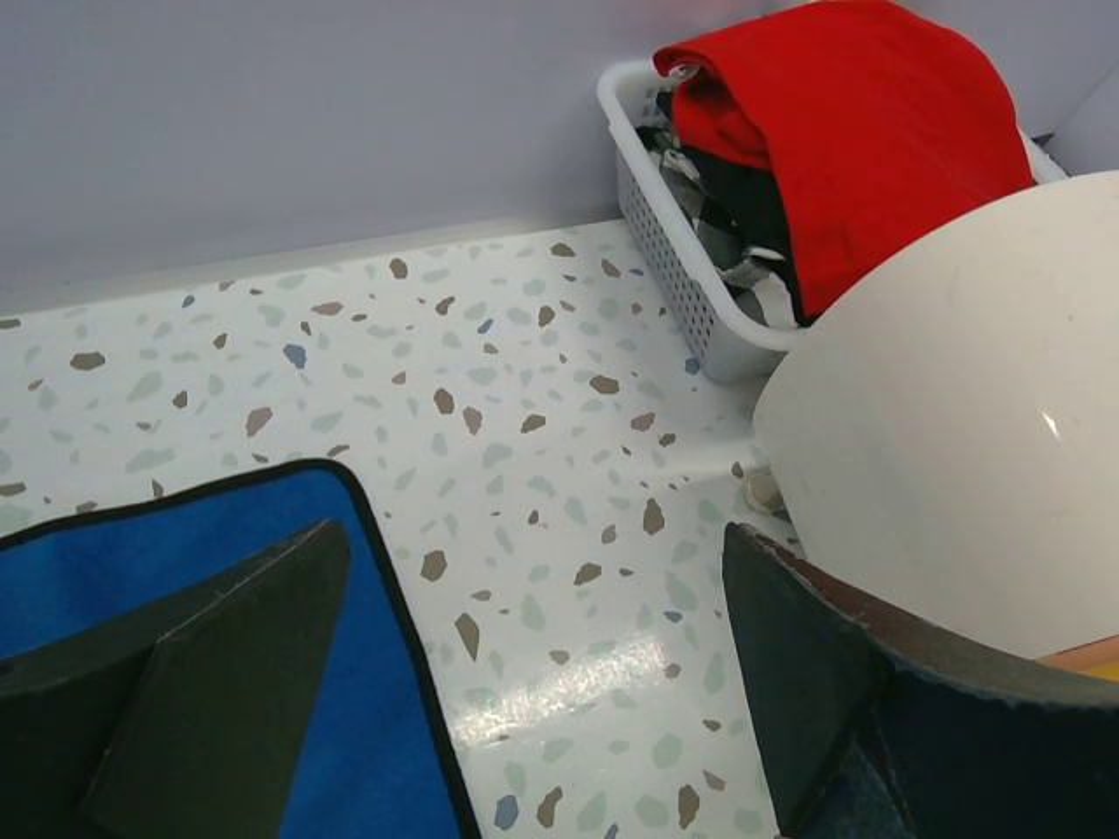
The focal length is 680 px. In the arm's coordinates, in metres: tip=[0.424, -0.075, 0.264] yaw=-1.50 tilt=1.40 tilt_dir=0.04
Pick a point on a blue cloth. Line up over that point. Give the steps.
Blue cloth: pixel (371, 778)
Going straight down, the gripper lands at: (478, 718)
Gap right in the image ≈ -0.050 m
Gap up in the image ≈ -0.031 m
Image right, in the arm's axes = (cos(yaw), sin(yaw)) = (cos(-1.50), sin(-1.50)) = (0.071, -0.997)
Image up, in the arm's axes = (-sin(yaw), cos(yaw)) = (0.997, 0.071)
Move = gap right × image right + gap up × image up = -0.050 × (0.071, -0.997) + (-0.031) × (0.997, 0.071) = (-0.034, 0.048) m
Target = tip + move = (0.424, -0.075) + (-0.034, 0.048) = (0.390, -0.027) m
Distance to move = √((-0.034)² + 0.048²) = 0.059 m
Lined up before moving (within 0.02 m)? 0.059 ≥ 0.02, so no
